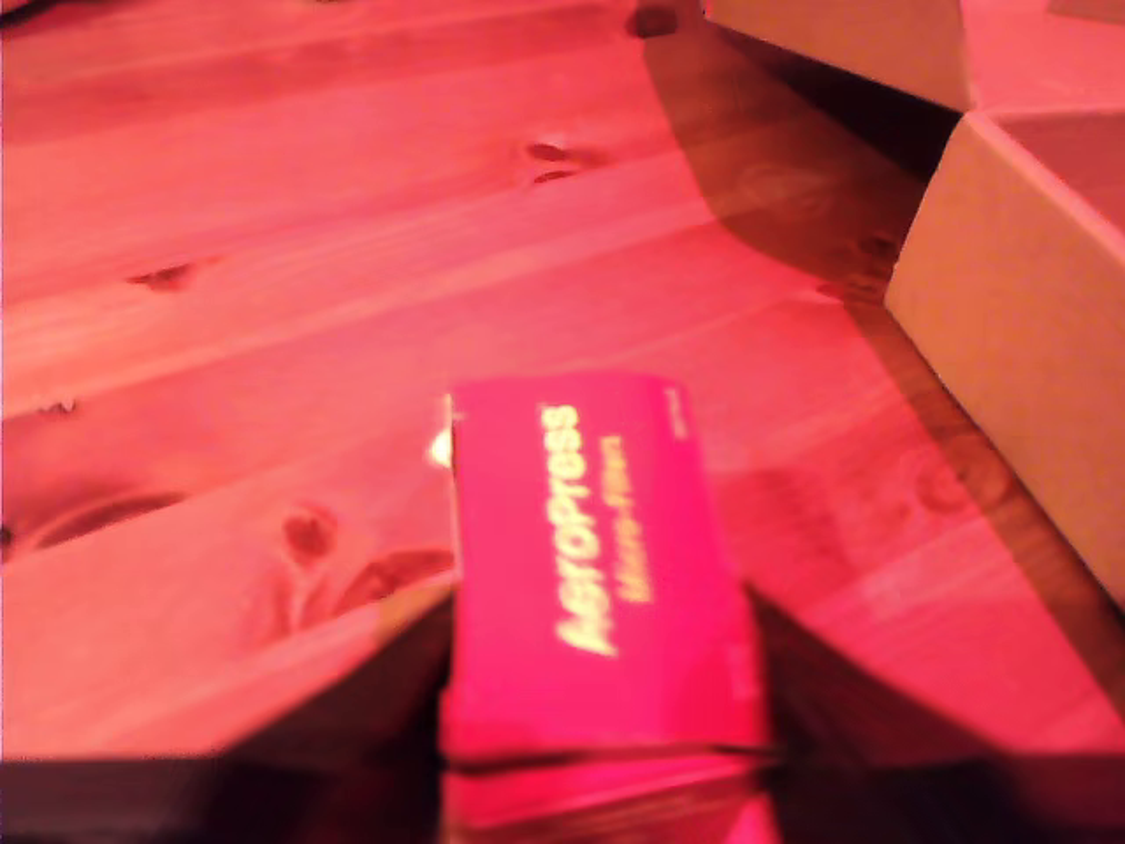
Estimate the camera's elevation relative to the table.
16.4 centimeters

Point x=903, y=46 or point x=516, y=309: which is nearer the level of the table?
point x=516, y=309

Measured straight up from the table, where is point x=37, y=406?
0.0 centimeters

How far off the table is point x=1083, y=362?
4.1 centimeters

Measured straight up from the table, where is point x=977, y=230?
4.5 centimeters

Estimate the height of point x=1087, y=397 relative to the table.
3.5 centimeters

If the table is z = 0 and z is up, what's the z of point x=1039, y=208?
6.1 centimeters

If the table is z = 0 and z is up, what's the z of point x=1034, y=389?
2.5 centimeters

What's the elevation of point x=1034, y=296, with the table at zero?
4.4 centimeters

